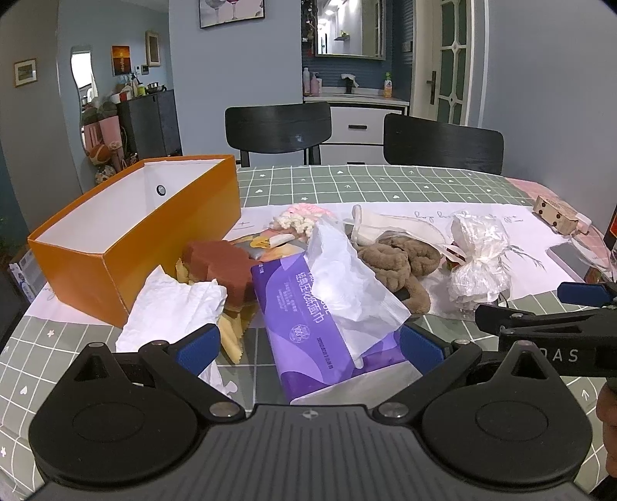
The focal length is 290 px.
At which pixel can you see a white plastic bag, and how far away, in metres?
(347, 278), 0.248 metres

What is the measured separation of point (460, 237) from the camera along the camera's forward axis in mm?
327

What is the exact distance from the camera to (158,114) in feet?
9.250

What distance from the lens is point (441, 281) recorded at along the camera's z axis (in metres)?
0.375

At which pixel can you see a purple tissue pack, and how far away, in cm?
(320, 328), 21.7 cm

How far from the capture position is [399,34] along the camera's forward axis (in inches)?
68.43

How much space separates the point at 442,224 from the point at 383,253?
0.241 metres

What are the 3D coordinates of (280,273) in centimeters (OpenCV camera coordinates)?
(-2.8, 1.6, 26.8)

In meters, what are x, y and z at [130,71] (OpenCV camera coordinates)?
(-2.139, -2.212, 2.417)

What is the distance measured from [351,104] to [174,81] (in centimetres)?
129.2

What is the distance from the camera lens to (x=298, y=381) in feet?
0.630

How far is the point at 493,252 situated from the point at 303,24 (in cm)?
216.2

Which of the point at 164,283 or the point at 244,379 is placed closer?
the point at 244,379

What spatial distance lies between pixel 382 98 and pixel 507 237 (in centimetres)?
208.1

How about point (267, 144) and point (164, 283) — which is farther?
point (267, 144)

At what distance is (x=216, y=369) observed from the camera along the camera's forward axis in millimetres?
266

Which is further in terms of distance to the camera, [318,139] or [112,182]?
[318,139]

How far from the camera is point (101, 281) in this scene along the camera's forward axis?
0.814 feet

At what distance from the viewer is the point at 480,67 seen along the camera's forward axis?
0.927 metres

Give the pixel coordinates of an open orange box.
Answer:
(127, 231)
